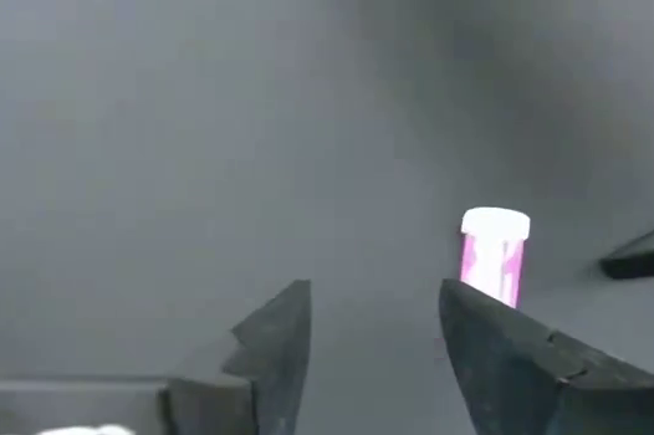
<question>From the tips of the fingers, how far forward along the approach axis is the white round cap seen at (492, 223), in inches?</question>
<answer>2.9 inches</answer>
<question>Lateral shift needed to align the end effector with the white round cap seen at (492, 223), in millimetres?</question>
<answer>60 millimetres right</answer>
